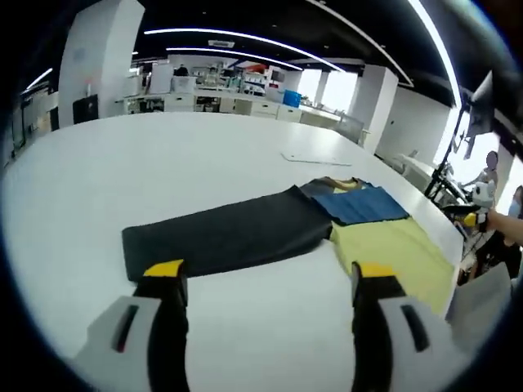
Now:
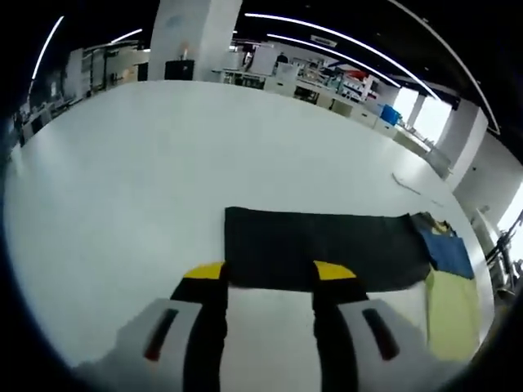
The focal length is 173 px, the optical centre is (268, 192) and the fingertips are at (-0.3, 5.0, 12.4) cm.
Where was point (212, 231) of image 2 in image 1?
[117, 250]
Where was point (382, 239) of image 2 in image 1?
[264, 216]
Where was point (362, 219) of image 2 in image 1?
[243, 204]
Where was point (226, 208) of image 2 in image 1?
[123, 230]
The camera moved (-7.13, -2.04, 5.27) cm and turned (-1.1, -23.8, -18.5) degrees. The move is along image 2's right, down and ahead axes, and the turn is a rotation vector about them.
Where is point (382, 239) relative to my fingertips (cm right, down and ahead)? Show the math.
Same point in image 1: (264, 216)
Lens distortion: too large to triangulate
Depth ≈ 20.1 cm
Right of the camera ≈ 16.3 cm
Down from the camera ≈ 6.8 cm
Offset = (right, down, depth) − fingertips = (16.3, 6.8, 20.1) − (-0.3, 5.0, 12.4) = (16.6, 1.8, 7.7) cm
Between the fingers? no
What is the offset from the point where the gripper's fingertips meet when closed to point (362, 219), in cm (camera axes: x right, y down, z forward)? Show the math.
Same point in image 1: (243, 204)
Lens distortion: too large to triangulate
Depth ≈ 22.7 cm
Right of the camera ≈ 14.0 cm
Down from the camera ≈ 4.1 cm
Offset = (right, down, depth) − fingertips = (14.0, 4.1, 22.7) − (-0.3, 5.0, 12.4) = (14.3, -0.9, 10.3) cm
Between the fingers? no
